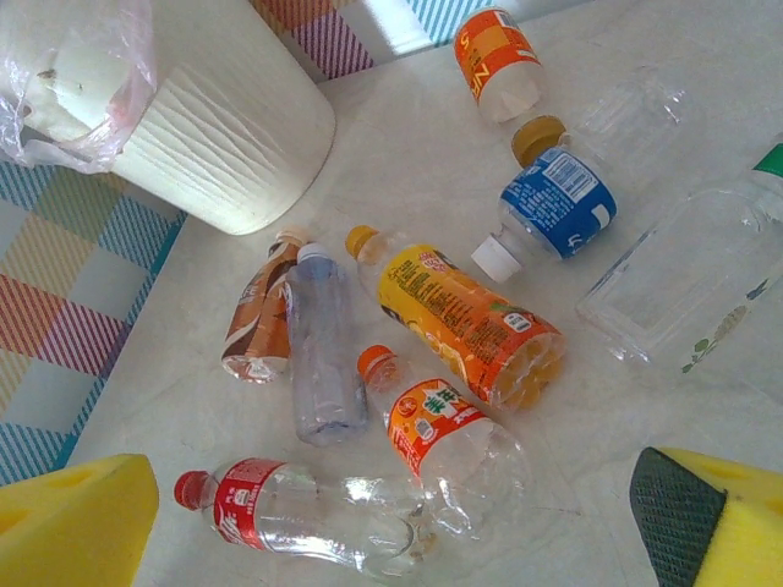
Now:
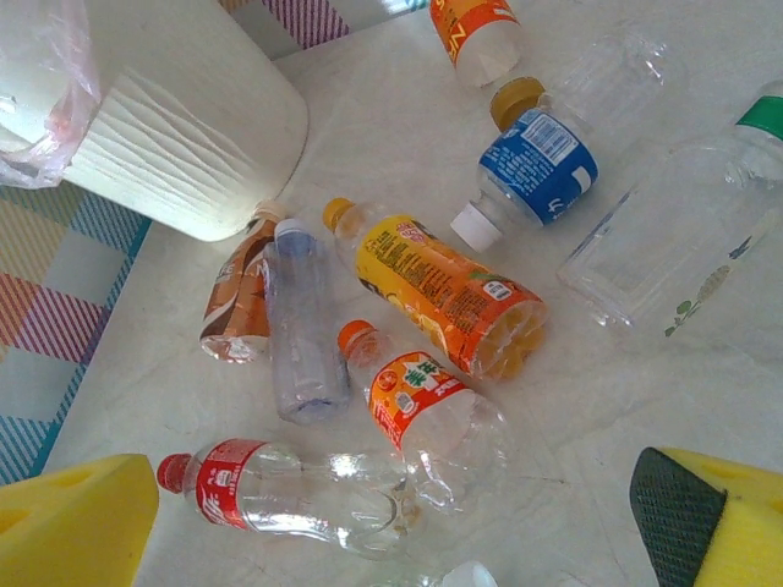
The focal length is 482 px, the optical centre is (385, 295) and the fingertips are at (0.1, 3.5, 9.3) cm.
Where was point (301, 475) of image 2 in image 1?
[317, 496]
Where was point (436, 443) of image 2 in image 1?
[454, 470]
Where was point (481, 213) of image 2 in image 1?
[502, 245]
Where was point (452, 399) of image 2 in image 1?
[470, 427]
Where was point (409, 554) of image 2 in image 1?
[423, 581]
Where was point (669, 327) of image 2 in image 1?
[686, 364]
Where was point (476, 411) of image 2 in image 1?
[494, 440]
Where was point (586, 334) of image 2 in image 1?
[604, 368]
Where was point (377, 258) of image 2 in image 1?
[399, 286]
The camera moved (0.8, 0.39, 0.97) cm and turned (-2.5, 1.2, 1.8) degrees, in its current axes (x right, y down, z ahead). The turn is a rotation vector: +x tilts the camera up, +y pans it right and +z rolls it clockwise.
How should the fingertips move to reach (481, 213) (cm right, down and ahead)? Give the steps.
In image 1: (502, 245)
Lens distortion: small
With the camera's turn undone = (502, 245) rotated by (2.5, -1.2, -1.8) degrees = (490, 220)
Parallax in x = 490 − 481 = 9 px, too small to triangulate
Depth ≈ 31.1 cm
Right of the camera = (x − centre x) × depth / focal length = (481 − 385) × 31.1 / 482 = 6.2 cm
Down from the camera = (y − centre y) × depth / focal length = (213 − 295) × 31.1 / 482 = -5.3 cm
From the fingertips = (right, down, depth) − fingertips = (6.2, -5.3, 31.1) − (0.1, 3.5, 9.3) = (6.1, -8.8, 21.8) cm
Between the fingers? no
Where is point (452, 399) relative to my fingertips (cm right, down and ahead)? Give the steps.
In image 1: (470, 427)
Lens distortion: small, but the point shifts too little to triangulate reliably
Depth ≈ 27.5 cm
Right of the camera = (x − centre x) × depth / focal length = (452 − 385) × 27.5 / 482 = 3.8 cm
Down from the camera = (y − centre y) × depth / focal length = (399 − 295) × 27.5 / 482 = 5.9 cm
From the fingertips = (right, down, depth) − fingertips = (3.8, 5.9, 27.5) − (0.1, 3.5, 9.3) = (3.7, 2.4, 18.2) cm
Between the fingers? no
